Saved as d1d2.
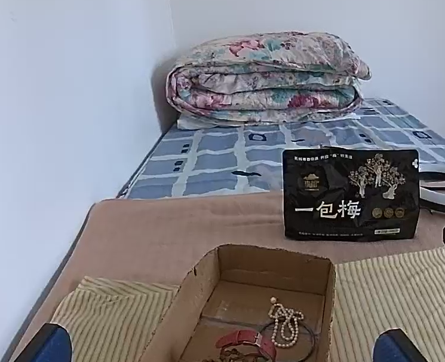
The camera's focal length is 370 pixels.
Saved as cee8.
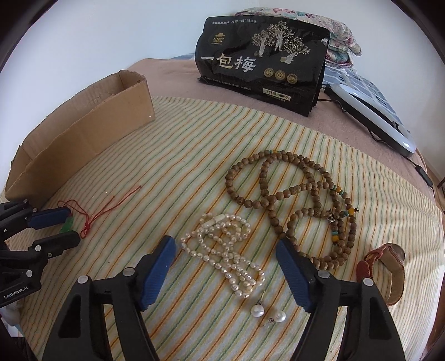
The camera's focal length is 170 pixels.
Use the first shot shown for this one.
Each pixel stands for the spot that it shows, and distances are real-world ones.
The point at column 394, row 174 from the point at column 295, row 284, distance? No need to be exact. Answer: 256 mm
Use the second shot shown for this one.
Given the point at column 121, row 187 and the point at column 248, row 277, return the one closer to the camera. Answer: The point at column 248, row 277
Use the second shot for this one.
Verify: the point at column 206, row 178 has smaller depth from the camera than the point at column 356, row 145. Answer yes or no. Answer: Yes
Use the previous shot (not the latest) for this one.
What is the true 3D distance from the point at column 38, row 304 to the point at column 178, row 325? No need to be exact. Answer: 274 mm
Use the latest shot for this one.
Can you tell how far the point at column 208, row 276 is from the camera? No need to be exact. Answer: 106 mm
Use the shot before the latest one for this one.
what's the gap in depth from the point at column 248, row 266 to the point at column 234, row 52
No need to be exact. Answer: 742 mm
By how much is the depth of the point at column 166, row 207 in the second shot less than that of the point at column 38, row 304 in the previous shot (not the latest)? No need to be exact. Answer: 379 mm
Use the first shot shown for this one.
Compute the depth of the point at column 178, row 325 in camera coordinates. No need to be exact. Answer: 398 mm
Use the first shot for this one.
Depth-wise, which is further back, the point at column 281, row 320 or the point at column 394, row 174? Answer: The point at column 394, row 174
